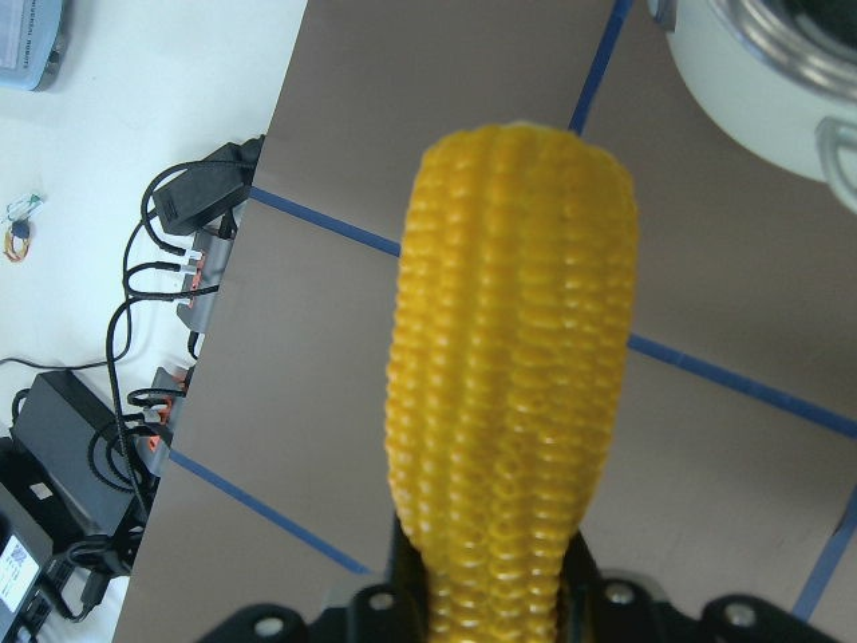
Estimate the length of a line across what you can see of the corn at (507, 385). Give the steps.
True size ≈ 5.2 cm
Endpoints: (387, 373), (619, 398)
Size in pixels = sqrt((619 - 387)^2 + (398 - 373)^2) = 233 px
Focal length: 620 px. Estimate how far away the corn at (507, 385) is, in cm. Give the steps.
Depth = focal length * true size / size in pixels = 620 * 5.2 / 233 = 13.8 cm
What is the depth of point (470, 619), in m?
0.14
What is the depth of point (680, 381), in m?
0.39
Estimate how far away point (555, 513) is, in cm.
13.2
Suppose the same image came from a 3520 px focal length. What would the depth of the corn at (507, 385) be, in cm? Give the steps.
Depth = focal length * true size / size in pixels = 3520 * 5.2 / 233 = 78.6 cm
